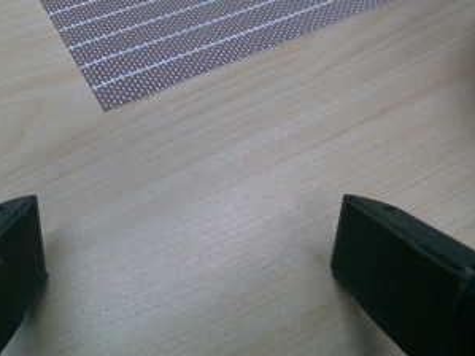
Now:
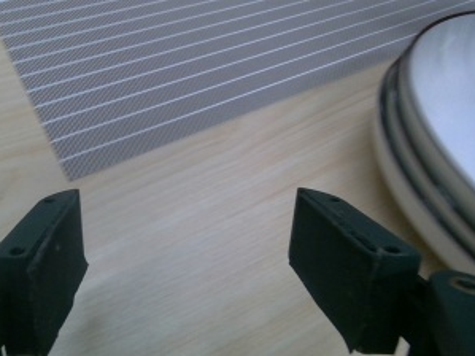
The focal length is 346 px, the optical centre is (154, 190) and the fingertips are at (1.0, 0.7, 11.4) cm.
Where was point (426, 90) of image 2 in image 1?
out of view
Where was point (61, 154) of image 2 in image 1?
[93, 82]
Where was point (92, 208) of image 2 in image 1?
[134, 142]
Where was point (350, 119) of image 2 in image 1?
[458, 29]
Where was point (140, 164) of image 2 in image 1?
[191, 89]
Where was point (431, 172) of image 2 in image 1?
out of view
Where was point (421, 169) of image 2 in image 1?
out of view
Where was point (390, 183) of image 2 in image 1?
out of view
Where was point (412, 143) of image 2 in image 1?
out of view
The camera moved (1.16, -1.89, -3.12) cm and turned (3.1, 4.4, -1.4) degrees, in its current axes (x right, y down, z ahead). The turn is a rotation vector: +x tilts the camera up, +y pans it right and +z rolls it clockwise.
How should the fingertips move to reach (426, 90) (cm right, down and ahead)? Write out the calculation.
In image 1: out of view, so can't triangulate
Depth by eye ≈ 14.2 cm
Right of the camera ≈ 11.3 cm
Down from the camera ≈ -4.2 cm
From the fingertips = (right, down, depth) − fingertips = (11.3, -4.2, 14.2) − (1.0, 0.7, 11.4) = (10.3, -4.9, 2.8) cm
Would the fingertips close on that exact spot? no
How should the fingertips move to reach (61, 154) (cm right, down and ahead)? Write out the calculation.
In image 1: (93, 82)
Lens distortion: small
With the camera's turn undone = (93, 82) rotated by (-3.1, -4.4, 1.4) degrees = (69, 99)
Parallax in y = 99 − 154 = -55 px
Pixels from centre = 99 − 190 = -91 px
Depth = (focal length × move down − pixels from centre × move ahead) ÷ parallax = (346 × (-1.89) − (-91) × (-3.12)) ÷ (-55) = (-653.94 − 283.92) ÷ (-55) = -937.86 ÷ (-55) = 17.1 cm
Right of the camera = (x − centre x) × depth ÷ focal length = (61 − 154) × 17.1 ÷ 346 = -4.6 cm
Down from the camera = (y − centre y) × depth ÷ focal length = (154 − 190) × 17.1 ÷ 346 = -1.8 cm
From the fingertips = (right, down, depth) − fingertips = (-4.6, -1.8, 17.1) − (1.0, 0.7, 11.4) = (-5.6, -2.5, 5.7) cm
Would the fingertips close on that exact spot? no
